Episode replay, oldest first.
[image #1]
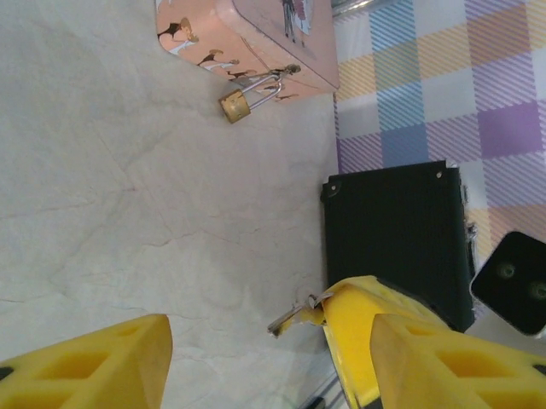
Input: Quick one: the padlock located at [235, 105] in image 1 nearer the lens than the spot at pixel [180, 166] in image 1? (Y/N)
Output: N
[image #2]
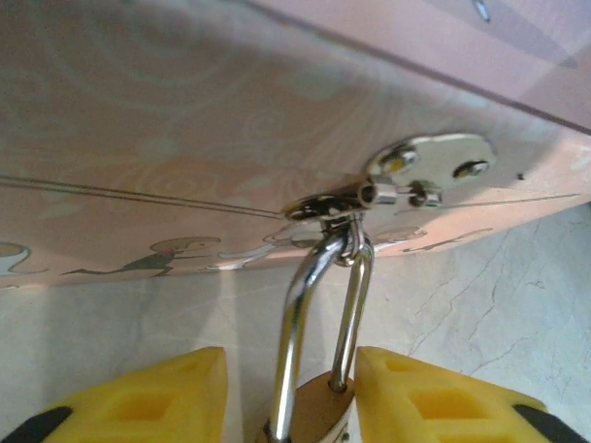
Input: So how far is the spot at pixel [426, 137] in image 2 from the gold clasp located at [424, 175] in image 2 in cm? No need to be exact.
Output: 1
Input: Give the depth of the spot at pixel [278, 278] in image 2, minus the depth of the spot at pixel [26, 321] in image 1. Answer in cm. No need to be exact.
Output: -7
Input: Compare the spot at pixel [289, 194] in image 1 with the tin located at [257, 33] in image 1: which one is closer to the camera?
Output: tin located at [257, 33] in image 1
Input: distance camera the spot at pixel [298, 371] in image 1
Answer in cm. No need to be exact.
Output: 46
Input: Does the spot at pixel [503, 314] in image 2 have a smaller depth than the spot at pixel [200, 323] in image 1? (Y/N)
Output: Y
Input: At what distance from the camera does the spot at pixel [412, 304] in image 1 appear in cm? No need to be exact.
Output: 16
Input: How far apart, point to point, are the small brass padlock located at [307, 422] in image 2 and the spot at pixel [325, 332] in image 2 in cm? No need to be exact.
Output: 4
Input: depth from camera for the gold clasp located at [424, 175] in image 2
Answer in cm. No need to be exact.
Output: 6
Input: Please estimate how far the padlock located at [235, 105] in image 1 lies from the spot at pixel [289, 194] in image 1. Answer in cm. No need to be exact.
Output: 17
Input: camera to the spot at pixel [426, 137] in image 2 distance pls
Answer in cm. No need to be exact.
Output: 5
